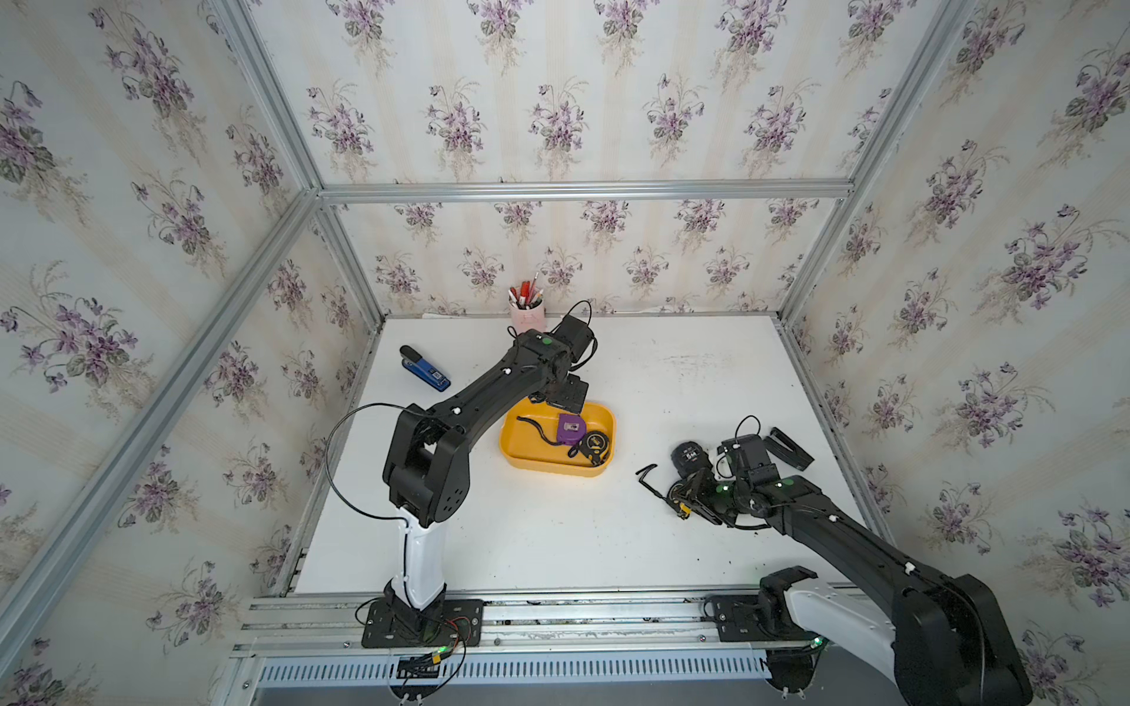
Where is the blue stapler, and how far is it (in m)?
(415, 364), 1.082 m
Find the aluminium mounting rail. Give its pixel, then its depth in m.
(658, 638), 0.738 m
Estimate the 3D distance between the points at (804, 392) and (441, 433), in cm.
93.2
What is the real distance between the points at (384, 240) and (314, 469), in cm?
56.4
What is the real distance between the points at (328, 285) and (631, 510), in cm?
87.5
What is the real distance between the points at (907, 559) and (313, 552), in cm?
94.8
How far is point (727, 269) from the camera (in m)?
1.170
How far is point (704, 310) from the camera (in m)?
1.269
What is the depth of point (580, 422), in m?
0.983
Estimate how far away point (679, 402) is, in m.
1.068
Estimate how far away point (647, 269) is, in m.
1.176
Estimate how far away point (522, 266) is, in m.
1.144
